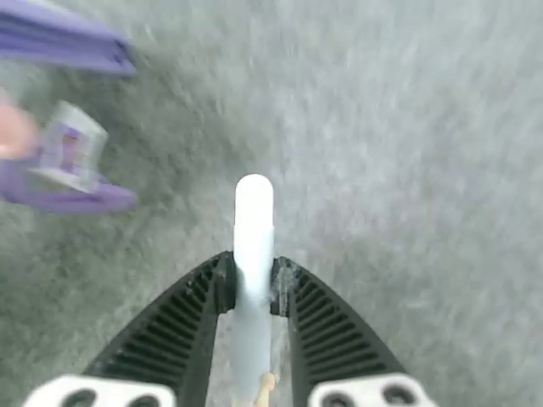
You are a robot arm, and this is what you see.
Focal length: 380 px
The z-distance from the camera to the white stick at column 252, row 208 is 12 cm.
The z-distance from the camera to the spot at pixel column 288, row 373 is 23 cm.
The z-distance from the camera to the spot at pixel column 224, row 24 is 27 cm.
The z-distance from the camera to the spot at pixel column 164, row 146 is 25 cm.
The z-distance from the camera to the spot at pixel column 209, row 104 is 26 cm.
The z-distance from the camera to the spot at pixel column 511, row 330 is 26 cm.
